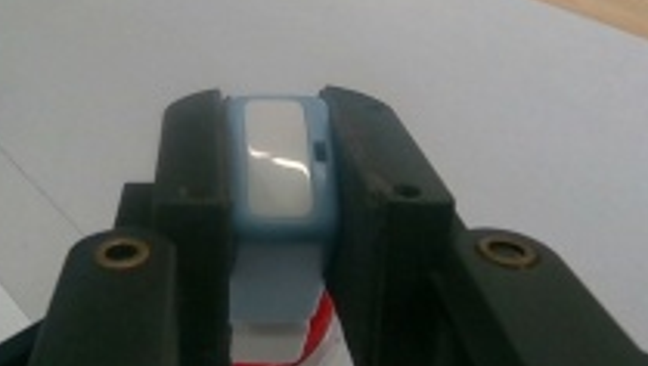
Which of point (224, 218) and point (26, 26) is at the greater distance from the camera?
point (26, 26)
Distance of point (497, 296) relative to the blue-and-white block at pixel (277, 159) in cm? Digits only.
3.4
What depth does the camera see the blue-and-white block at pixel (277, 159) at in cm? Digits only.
9.0
